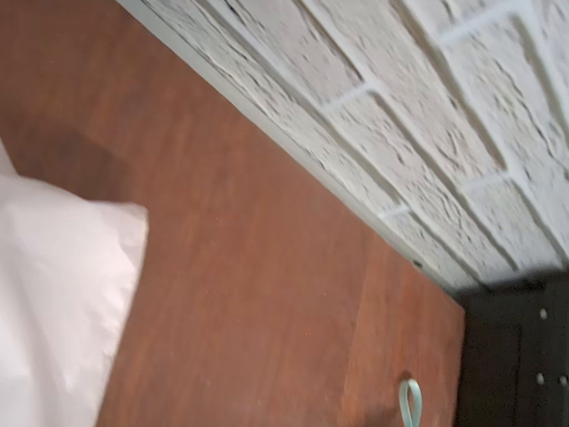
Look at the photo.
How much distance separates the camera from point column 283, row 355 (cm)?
29.3 cm
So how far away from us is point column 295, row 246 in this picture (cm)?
31.9 cm
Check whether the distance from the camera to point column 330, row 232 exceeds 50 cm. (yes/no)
no
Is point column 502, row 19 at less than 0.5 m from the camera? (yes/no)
yes
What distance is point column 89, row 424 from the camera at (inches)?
7.7 in
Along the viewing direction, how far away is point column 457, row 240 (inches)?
16.9 in
